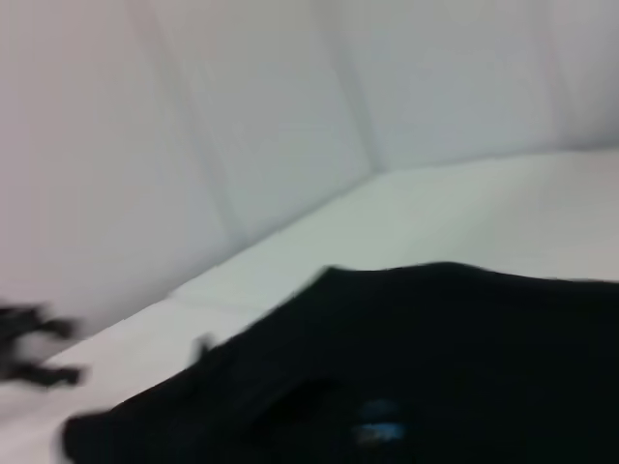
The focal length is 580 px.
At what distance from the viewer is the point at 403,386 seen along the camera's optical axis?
469mm

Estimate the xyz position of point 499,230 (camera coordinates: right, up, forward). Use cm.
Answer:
(22.9, 0.3, 73.2)

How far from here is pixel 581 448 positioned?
1.144ft

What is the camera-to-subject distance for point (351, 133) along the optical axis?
1.23m

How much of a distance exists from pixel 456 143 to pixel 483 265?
50.8 centimetres

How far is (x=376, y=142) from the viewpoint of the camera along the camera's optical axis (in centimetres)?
121.6

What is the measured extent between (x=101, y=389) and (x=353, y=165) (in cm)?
72.7

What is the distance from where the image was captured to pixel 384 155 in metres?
1.22

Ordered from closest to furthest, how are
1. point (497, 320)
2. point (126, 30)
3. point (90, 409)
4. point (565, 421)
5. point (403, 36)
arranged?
1. point (565, 421)
2. point (497, 320)
3. point (90, 409)
4. point (126, 30)
5. point (403, 36)

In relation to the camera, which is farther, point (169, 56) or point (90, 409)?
point (169, 56)

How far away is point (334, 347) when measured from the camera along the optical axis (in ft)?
1.88

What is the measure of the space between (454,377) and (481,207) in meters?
0.43

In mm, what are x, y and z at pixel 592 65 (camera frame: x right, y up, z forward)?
(425, 258, 909)

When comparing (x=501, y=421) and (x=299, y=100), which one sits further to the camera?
(x=299, y=100)

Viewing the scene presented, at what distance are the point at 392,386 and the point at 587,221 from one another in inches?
13.55

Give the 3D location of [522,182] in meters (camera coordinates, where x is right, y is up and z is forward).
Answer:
(0.311, 0.077, 0.886)

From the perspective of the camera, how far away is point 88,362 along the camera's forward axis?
74.9 cm

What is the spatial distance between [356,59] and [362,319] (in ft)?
2.27

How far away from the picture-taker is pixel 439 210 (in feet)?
2.91

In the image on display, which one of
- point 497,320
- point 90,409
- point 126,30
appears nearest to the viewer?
point 497,320

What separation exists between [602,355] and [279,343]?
31.0 cm

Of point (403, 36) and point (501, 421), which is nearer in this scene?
point (501, 421)

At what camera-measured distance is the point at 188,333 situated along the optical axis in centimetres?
73.5
